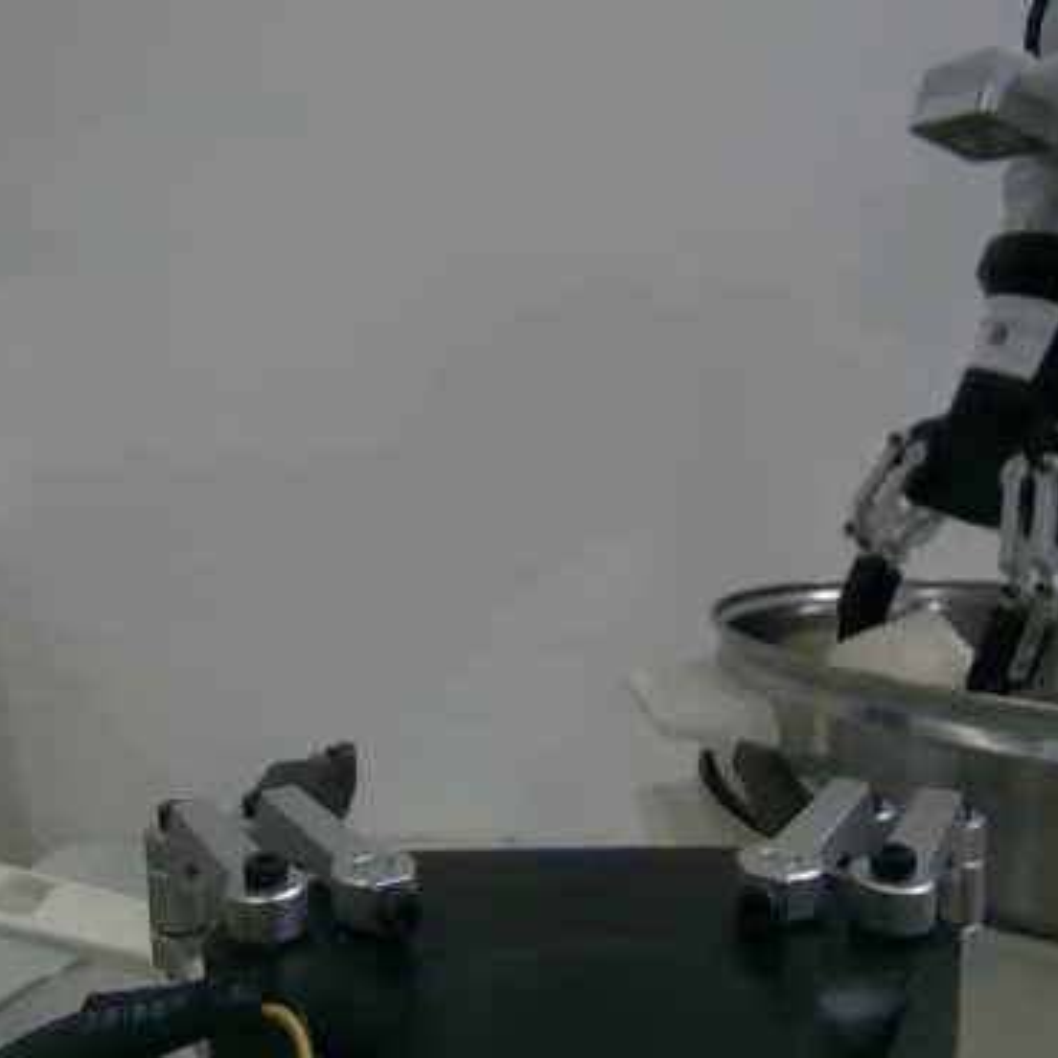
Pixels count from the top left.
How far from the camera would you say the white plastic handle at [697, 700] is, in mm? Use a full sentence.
The distance between the lens and the white plastic handle at [697, 700] is 367 mm.
